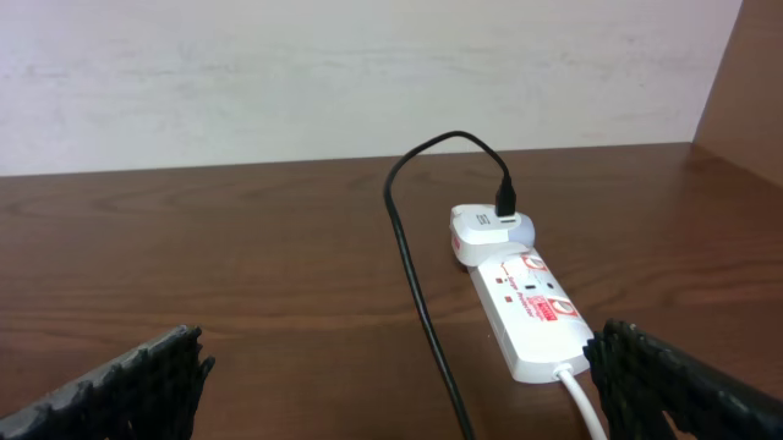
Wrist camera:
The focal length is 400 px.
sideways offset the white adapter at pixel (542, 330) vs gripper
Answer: right: 10.9 cm
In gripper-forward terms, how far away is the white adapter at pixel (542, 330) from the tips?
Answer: 15.1 cm
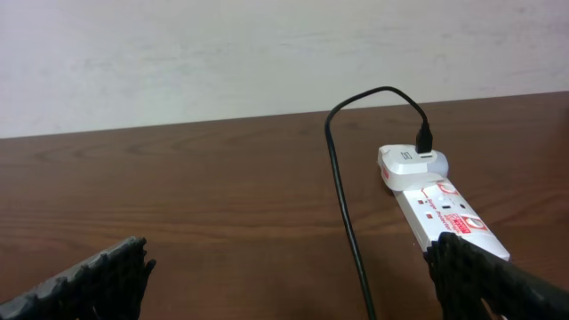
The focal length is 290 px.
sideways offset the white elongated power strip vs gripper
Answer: right: 16.0 cm
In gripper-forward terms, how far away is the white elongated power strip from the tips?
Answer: 17.3 cm
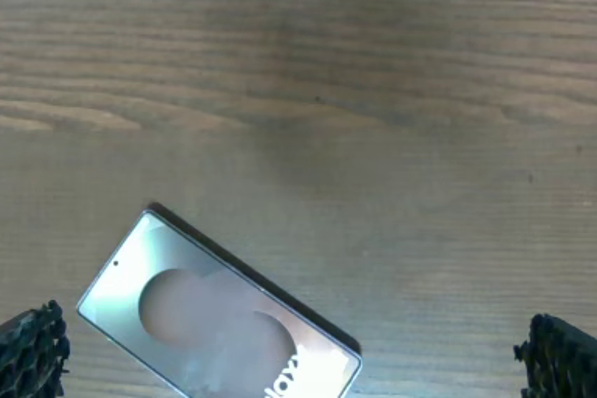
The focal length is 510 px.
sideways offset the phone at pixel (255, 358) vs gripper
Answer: left: 3.0 cm
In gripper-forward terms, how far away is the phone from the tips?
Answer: 14.6 cm
